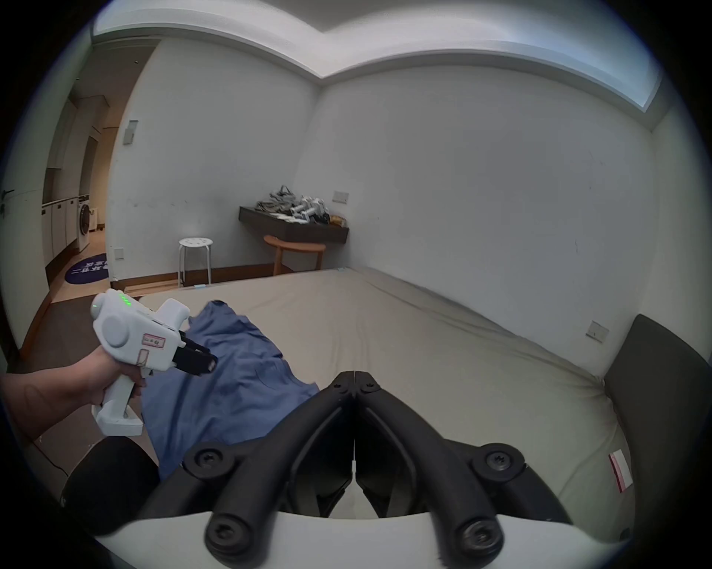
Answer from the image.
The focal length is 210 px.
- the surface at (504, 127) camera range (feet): 2.8
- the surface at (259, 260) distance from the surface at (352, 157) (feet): 4.8
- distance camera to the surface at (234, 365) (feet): 1.4
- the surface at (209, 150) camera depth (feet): 4.3
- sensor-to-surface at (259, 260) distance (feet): 7.2
